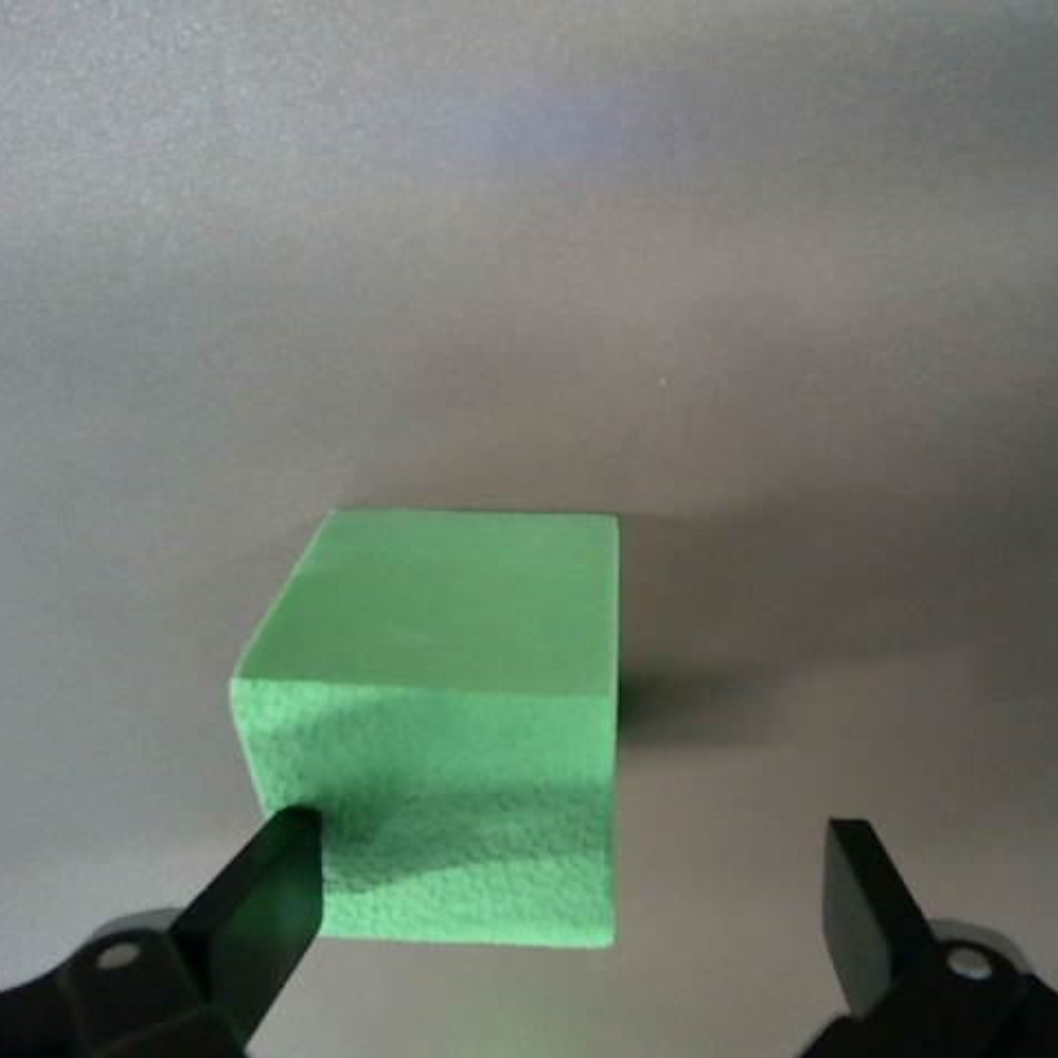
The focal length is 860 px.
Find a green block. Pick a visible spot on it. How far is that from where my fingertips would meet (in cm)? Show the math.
Where the fingertips would meet: pixel (574, 861), depth: about 16.4 cm
Green block: pixel (424, 688), depth: about 12.9 cm
Ahead = object depth - fingertip depth = 12.9 - 16.4 = -3.5 cm
Right of the fingertips: about -2.0 cm
Down from the fingertips: about -4.0 cm
Total distance = sqrt(ahead^2 + right^2 + down^2) = sqrt((-3.5)^2 + (-2.0)^2 + (-4.0)^2) = 5.7 cm
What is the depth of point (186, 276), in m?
0.155
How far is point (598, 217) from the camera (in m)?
0.150
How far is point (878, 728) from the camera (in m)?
0.204
